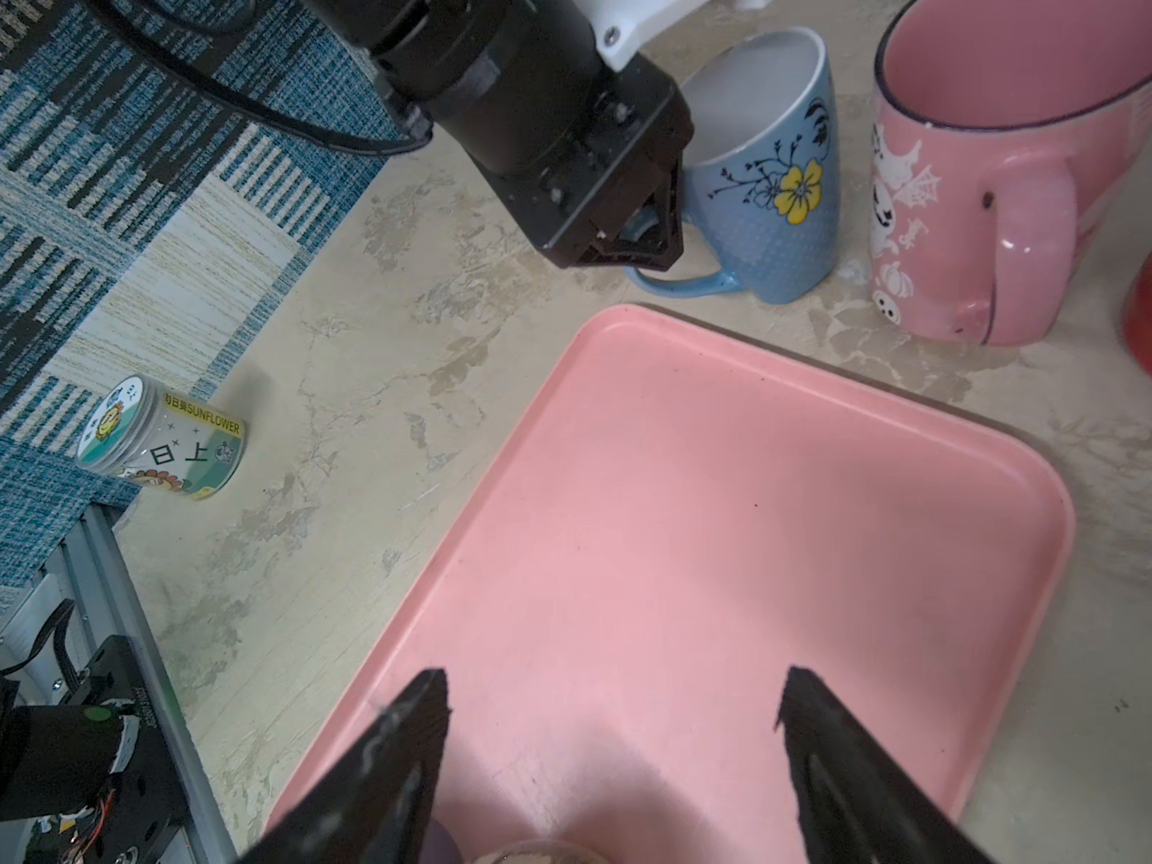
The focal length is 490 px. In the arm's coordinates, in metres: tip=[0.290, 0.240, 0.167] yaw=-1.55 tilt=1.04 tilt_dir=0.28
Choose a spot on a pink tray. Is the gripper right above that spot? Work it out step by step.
Pink tray: pixel (680, 487)
Spot straight below the gripper: (744, 712)
Offset right in the image ~ -0.020 m
Offset up in the image ~ 0.102 m
Image right, in the arm's axes = (cos(yaw), sin(yaw)) = (cos(-1.55), sin(-1.55)) = (0.021, -1.000)
Image up, in the arm's axes = (-sin(yaw), cos(yaw)) = (1.000, 0.021)
Move = offset right * image right + offset up * image up = -0.020 * (0.021, -1.000) + 0.102 * (1.000, 0.021) = (0.102, 0.022) m
Target = tip + move = (0.290, 0.240) + (0.102, 0.022) = (0.392, 0.262) m
Distance to move = sqrt(0.102**2 + 0.022**2) = 0.104 m
Lined up (within 0.02 m)? 0.104 >= 0.02, so no
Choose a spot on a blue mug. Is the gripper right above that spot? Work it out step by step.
Blue mug: pixel (762, 187)
Spot straight below the gripper: (744, 712)
Offset right in the image ~ 0.050 m
Offset up in the image ~ 0.186 m
Image right, in the arm's axes = (cos(yaw), sin(yaw)) = (cos(-1.55), sin(-1.55)) = (0.021, -1.000)
Image up, in the arm's axes = (-sin(yaw), cos(yaw)) = (1.000, 0.021)
Move = offset right * image right + offset up * image up = 0.050 * (0.021, -1.000) + 0.186 * (1.000, 0.021) = (0.187, -0.046) m
Target = tip + move = (0.290, 0.240) + (0.187, -0.046) = (0.477, 0.194) m
Distance to move = sqrt(0.187**2 + (-0.046)**2) = 0.193 m
Lined up (within 0.02 m)? 0.193 >= 0.02, so no
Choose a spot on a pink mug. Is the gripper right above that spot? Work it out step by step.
Pink mug: pixel (1017, 150)
Spot straight below the gripper: (744, 712)
Offset right in the image ~ 0.121 m
Offset up in the image ~ 0.137 m
Image right, in the arm's axes = (cos(yaw), sin(yaw)) = (cos(-1.55), sin(-1.55)) = (0.021, -1.000)
Image up, in the arm's axes = (-sin(yaw), cos(yaw)) = (1.000, 0.021)
Move = offset right * image right + offset up * image up = 0.121 * (0.021, -1.000) + 0.137 * (1.000, 0.021) = (0.140, -0.118) m
Target = tip + move = (0.290, 0.240) + (0.140, -0.118) = (0.430, 0.122) m
Distance to move = sqrt(0.140**2 + (-0.118)**2) = 0.183 m
Lined up (within 0.02 m)? 0.183 >= 0.02, so no
